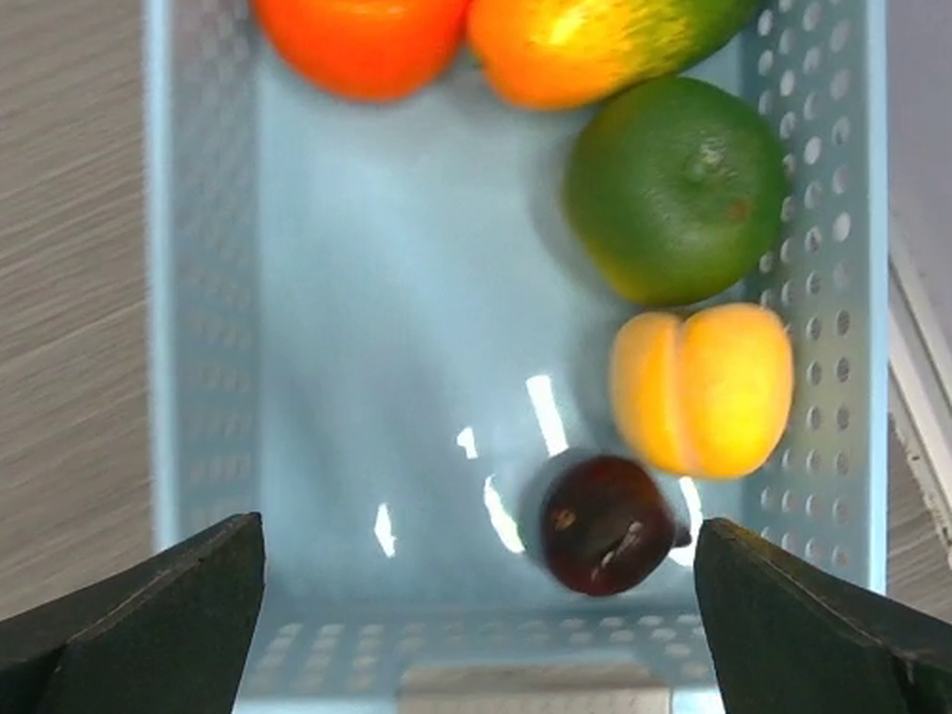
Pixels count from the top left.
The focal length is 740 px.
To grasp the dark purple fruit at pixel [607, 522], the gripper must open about 4.6 centimeters.
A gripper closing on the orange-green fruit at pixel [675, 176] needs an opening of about 7.0 centimeters.
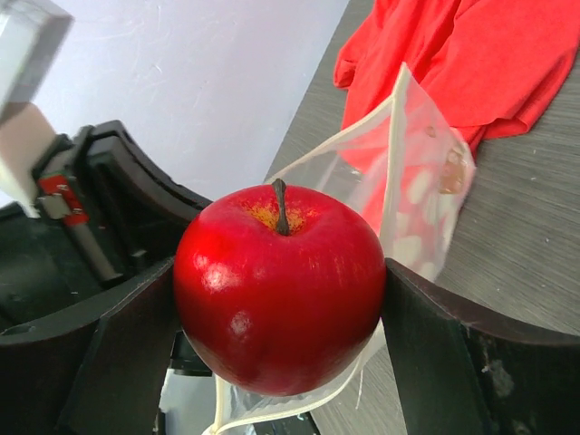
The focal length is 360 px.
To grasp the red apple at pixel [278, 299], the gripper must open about 6.9 centimeters.
